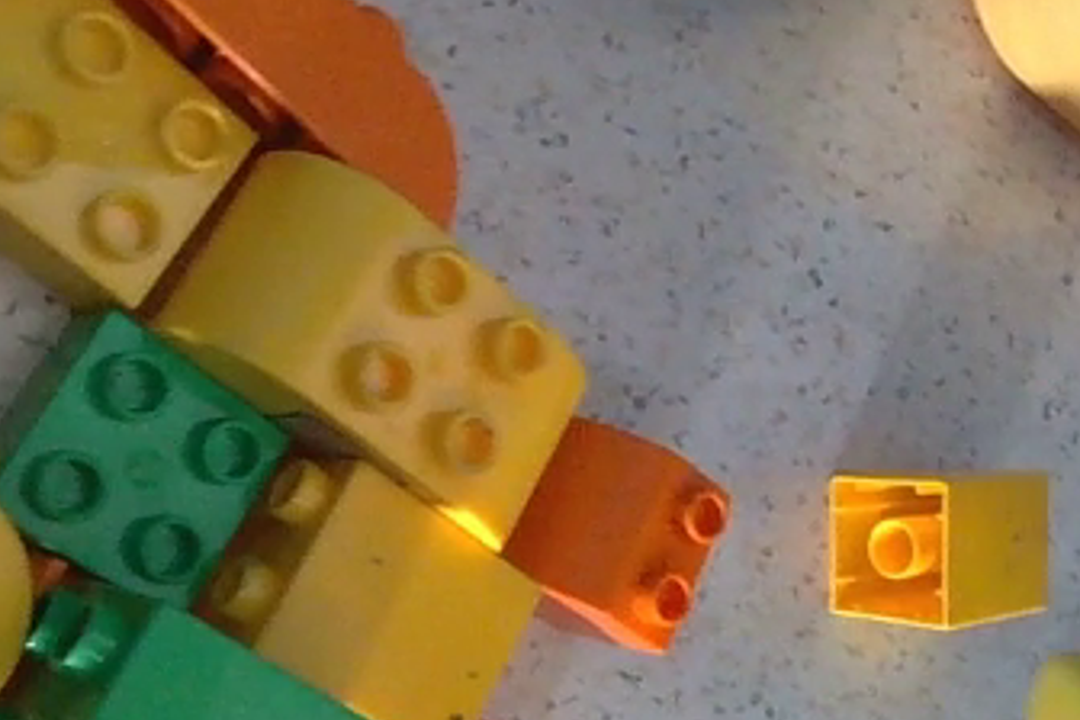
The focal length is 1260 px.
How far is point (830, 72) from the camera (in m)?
0.279
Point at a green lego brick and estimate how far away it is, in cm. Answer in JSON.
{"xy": [133, 474], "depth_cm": 16.7}
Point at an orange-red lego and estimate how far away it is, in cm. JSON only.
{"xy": [618, 525], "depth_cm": 21.2}
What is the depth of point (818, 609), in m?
0.284
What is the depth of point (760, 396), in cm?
27.0
